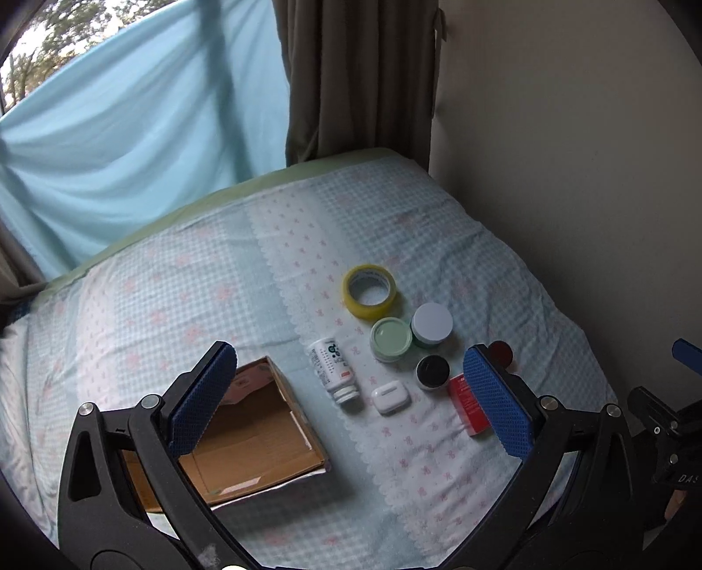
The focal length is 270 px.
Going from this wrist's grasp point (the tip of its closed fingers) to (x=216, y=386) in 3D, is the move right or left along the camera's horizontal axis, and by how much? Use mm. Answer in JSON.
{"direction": "left", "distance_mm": 54}

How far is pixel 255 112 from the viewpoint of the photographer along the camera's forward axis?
77.7 cm

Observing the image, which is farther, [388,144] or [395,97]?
[388,144]

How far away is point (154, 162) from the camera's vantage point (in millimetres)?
694

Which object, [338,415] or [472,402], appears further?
[338,415]

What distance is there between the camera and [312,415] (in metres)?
0.392

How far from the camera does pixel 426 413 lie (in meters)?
0.387

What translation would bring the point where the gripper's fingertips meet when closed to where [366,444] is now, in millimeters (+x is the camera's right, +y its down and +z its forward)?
(24, 245, 229)

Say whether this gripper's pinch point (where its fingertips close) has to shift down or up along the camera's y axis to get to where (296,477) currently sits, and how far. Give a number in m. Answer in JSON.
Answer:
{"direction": "down", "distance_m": 0.229}

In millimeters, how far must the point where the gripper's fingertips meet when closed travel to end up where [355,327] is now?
359

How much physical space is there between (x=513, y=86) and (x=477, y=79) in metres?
0.126

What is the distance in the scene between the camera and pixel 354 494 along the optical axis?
1.004 feet

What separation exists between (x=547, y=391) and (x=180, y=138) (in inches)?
47.49

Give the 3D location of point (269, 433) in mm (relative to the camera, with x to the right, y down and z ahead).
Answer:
(-134, 270, 363)

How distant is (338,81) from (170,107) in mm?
541

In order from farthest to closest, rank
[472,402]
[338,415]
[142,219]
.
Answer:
[142,219] → [338,415] → [472,402]

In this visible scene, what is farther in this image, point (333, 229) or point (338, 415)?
point (333, 229)

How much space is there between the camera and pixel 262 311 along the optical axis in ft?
1.622

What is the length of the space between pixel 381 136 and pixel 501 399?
0.949 meters

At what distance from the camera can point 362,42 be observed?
55.7 centimetres

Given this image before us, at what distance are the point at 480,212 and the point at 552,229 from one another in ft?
0.906

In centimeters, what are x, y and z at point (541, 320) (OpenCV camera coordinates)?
(40.7, 11.3, 46.6)

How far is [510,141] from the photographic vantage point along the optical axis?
59.0 centimetres

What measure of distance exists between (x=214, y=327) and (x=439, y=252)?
1.624 feet

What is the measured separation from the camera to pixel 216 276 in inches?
21.26

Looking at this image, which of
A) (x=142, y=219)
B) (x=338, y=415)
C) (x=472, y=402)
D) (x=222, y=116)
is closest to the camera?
(x=472, y=402)

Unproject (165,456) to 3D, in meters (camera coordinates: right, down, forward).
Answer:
(-0.048, 0.048, 0.044)
